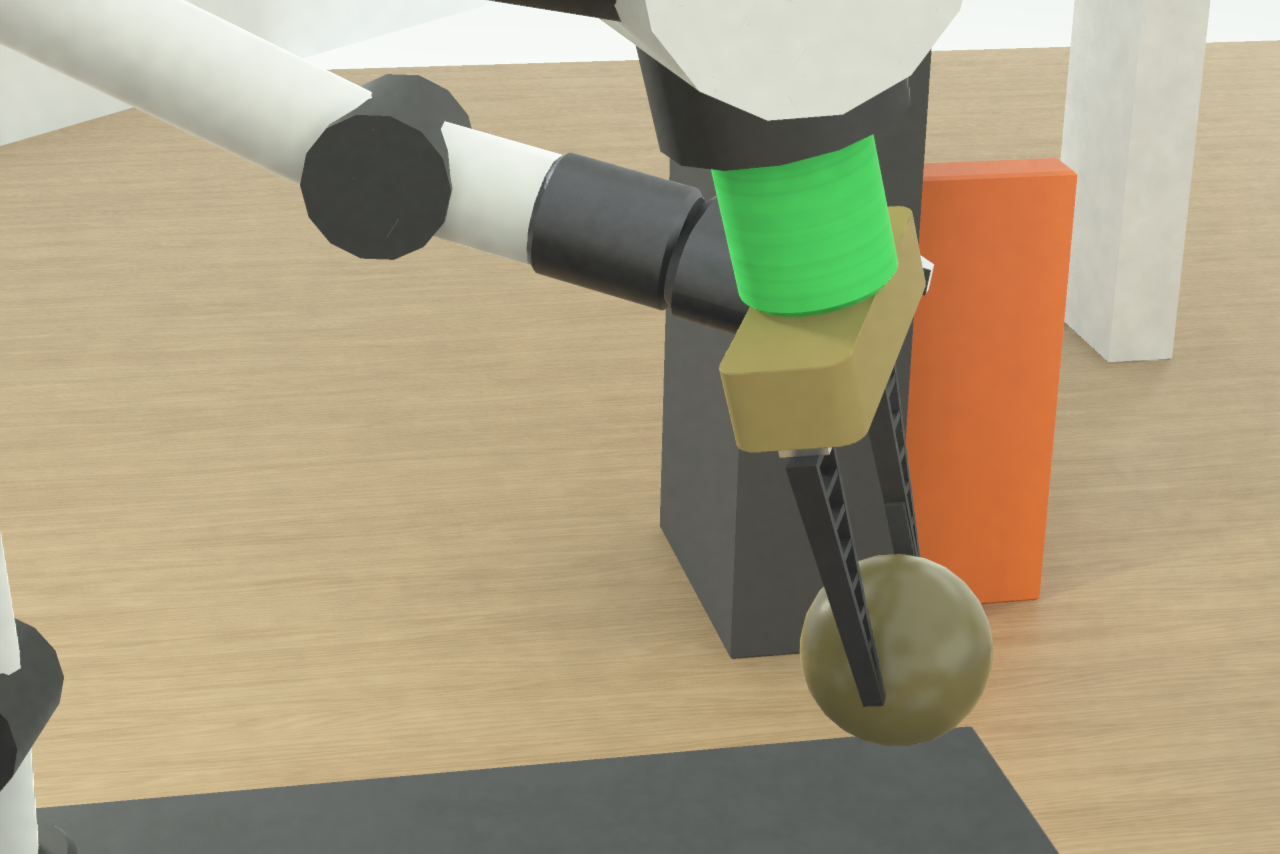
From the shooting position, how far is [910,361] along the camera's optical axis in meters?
2.888

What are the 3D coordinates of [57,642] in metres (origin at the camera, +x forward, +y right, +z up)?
(2.990, -0.686, -0.254)

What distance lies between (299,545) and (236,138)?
227.7cm

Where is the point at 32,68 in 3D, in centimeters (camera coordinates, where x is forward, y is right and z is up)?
(495.1, -118.4, 69.9)

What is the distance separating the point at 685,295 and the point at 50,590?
2268mm

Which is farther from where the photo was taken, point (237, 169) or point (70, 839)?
point (237, 169)

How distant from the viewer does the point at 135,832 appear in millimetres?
1217

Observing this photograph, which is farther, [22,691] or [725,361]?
[22,691]

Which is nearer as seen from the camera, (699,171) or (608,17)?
(608,17)

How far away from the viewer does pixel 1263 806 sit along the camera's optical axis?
106.31 inches

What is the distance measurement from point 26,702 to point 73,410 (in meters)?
2.642

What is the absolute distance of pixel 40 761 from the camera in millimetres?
2731

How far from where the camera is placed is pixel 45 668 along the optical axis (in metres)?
1.113

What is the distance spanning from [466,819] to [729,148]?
1.825ft

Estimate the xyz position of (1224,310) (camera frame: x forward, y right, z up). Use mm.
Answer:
(4185, 963, 192)

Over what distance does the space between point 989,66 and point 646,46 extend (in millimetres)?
5051

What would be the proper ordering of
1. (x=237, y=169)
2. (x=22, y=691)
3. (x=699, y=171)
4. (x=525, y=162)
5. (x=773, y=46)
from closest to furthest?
(x=773, y=46)
(x=525, y=162)
(x=22, y=691)
(x=699, y=171)
(x=237, y=169)

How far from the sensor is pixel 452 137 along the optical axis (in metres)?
1.023

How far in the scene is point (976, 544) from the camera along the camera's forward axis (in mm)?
3102

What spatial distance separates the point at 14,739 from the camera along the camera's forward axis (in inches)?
42.10

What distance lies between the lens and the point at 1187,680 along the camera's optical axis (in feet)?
9.724

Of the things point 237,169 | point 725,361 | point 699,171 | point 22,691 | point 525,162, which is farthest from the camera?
point 237,169

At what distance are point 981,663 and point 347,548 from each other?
95.96 inches
